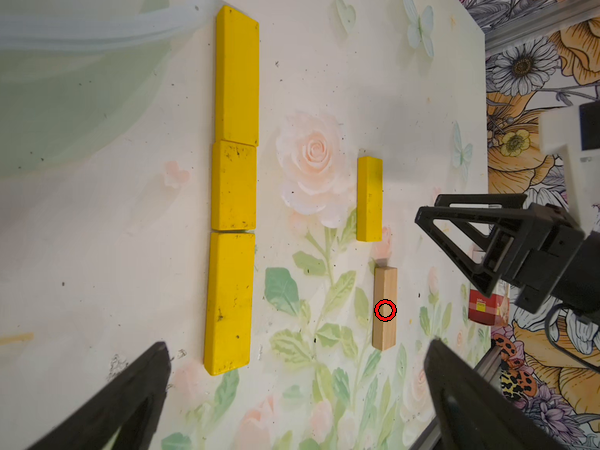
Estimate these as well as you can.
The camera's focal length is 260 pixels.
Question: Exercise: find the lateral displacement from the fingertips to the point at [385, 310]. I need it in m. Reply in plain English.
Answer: For the point at [385, 310]: 0.098 meters to the right.

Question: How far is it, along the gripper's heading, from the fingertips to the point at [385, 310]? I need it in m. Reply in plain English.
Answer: About 0.160 meters along the axis.

